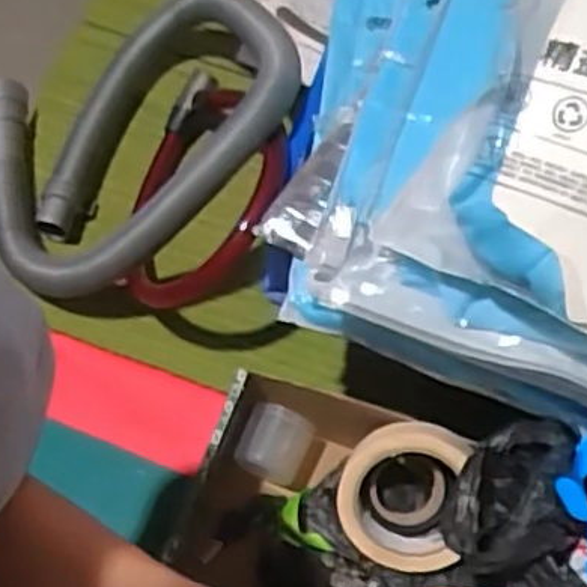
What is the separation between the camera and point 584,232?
48.9cm

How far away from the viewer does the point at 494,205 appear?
50.1 centimetres

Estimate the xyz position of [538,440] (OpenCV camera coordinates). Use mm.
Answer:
(153, 92, 577)

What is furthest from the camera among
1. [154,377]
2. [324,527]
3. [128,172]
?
[128,172]

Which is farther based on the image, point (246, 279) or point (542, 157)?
point (246, 279)

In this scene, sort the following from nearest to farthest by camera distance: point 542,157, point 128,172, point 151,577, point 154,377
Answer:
point 151,577, point 542,157, point 154,377, point 128,172

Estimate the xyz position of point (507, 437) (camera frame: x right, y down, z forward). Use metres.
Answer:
(0.138, 0.092, 0.591)

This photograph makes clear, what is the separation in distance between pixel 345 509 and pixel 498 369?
176 mm

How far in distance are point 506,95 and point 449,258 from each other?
0.094m

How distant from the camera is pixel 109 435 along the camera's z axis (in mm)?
743

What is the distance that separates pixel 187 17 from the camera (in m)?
0.862

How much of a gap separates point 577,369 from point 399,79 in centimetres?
23.8

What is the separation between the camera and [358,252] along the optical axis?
554 mm

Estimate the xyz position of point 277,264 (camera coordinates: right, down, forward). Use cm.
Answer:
(-1.4, -2.6, 81.9)

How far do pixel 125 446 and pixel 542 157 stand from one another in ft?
1.361

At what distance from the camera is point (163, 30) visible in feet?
2.910

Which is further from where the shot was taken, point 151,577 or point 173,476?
point 173,476

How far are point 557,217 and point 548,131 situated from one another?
46 mm

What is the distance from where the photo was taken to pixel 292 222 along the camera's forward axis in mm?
654

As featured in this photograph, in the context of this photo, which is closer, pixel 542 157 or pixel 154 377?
pixel 542 157

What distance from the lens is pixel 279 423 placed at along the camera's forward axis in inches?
27.67

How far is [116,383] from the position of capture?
759 mm

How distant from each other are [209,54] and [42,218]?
0.802 ft
